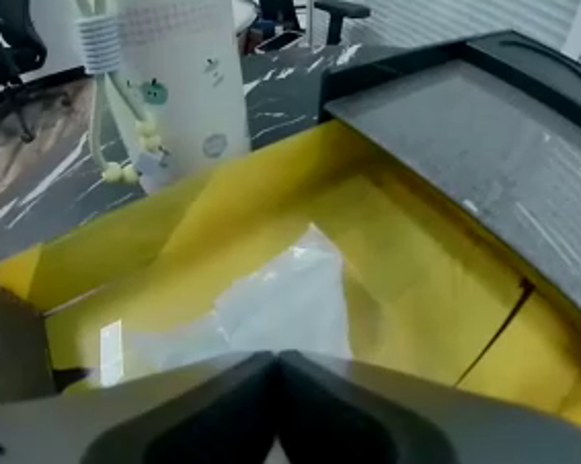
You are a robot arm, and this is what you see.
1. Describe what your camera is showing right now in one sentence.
A dark gripper is over an open yellow box holding a crumpled whitish plastic-like piece, with a pale object decorated with small pictures and a cord beside it on a dark marbled surface, and office chairs in the background.
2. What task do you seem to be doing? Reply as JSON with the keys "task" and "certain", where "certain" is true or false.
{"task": "picking up or placing a whitish plastic-like item in a yellow box", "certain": false}
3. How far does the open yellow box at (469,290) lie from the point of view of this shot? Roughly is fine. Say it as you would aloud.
fifteen centimetres
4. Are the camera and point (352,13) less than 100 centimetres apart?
yes
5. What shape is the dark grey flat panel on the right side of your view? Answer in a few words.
Roughly rectangular, with a raised rim
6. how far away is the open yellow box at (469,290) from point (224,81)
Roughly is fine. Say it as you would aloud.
seventeen centimetres
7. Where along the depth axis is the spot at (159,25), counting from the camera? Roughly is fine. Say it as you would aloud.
ten centimetres
